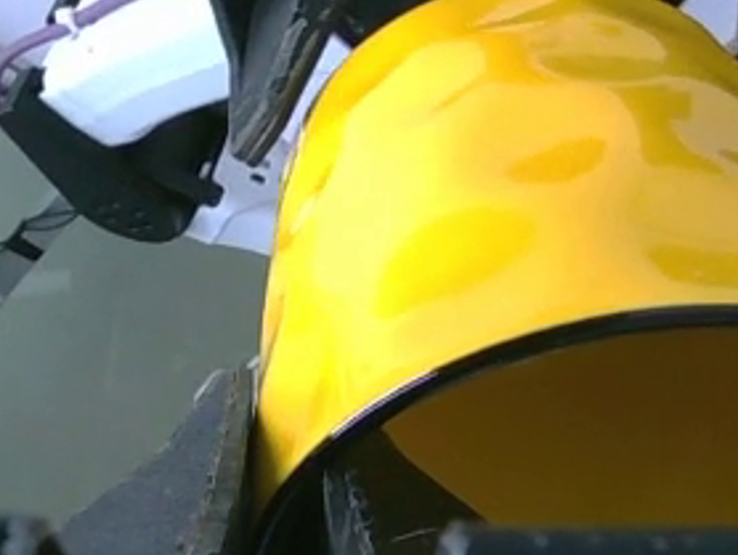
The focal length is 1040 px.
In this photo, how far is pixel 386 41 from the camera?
0.520 feet

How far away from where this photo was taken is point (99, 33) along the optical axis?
0.457 m

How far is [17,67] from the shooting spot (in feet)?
1.655

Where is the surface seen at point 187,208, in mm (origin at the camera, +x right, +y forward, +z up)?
(-95, 536, 36)

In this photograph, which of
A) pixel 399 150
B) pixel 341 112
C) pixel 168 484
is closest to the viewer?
pixel 168 484

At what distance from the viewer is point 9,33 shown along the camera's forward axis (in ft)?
2.700

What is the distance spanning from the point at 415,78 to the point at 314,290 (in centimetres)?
3.7

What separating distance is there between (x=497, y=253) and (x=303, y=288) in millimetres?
30

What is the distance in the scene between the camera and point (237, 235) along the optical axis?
56.2cm

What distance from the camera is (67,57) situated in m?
0.469

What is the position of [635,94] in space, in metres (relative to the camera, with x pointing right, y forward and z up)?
(0.031, 0.124, 0.022)

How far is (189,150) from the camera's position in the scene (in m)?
0.528

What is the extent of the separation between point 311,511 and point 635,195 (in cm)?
4.7

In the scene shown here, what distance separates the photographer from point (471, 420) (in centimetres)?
16.0

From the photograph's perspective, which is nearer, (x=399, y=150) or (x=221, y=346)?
(x=399, y=150)

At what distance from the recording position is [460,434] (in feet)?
0.516

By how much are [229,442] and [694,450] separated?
0.261ft

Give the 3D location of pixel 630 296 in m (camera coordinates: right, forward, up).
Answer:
(0.024, 0.097, -0.002)

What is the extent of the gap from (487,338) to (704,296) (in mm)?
20

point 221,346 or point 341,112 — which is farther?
point 221,346

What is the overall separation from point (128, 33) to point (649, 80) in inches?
13.72

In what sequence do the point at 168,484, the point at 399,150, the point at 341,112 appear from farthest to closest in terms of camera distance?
the point at 341,112
the point at 399,150
the point at 168,484
